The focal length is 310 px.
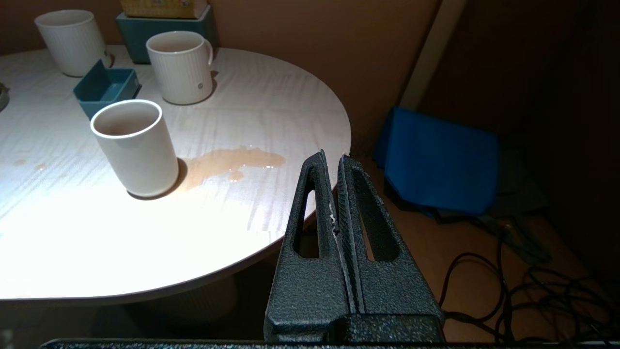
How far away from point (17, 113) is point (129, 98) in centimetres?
17.6

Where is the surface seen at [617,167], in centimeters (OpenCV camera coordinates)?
(61.1, -1.6, 60.9)

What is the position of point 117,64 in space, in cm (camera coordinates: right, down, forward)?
(-40.5, -23.5, 65.1)

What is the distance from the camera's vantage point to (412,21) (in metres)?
0.733

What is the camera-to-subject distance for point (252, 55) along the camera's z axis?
71.4 cm

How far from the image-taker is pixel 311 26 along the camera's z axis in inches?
28.72

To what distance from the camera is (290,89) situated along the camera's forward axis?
608 mm

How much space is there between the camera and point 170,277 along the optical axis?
0.319 metres

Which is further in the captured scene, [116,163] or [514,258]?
[514,258]

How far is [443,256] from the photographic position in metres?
0.697

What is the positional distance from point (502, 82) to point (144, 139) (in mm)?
818

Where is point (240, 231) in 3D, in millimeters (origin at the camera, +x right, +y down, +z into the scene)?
(-82, 65, 363)

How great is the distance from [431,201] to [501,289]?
231mm

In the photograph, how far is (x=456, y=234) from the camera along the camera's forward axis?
73.9cm

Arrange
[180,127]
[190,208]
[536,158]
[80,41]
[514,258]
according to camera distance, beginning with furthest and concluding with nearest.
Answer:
1. [536,158]
2. [514,258]
3. [80,41]
4. [180,127]
5. [190,208]

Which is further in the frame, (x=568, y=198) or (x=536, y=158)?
(x=536, y=158)

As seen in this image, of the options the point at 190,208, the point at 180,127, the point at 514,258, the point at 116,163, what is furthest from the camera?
the point at 514,258

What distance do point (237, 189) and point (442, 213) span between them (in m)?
0.549

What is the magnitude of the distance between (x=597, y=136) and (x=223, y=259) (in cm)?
77.9

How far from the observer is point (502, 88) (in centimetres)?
78.5

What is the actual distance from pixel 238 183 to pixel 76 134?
0.285m

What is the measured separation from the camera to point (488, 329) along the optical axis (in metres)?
0.585

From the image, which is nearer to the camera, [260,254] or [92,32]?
[260,254]
